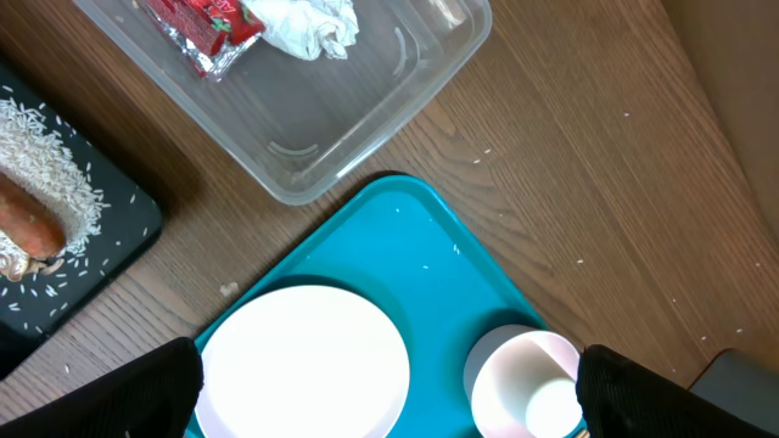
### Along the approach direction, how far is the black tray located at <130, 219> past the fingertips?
20.7 centimeters

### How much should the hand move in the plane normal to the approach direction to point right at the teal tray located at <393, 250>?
0.3 centimeters right / 11.4 centimeters down

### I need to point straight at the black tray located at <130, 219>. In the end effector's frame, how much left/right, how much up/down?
20.5 centimeters left / 6.3 centimeters down

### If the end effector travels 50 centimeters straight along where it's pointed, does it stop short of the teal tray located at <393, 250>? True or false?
false

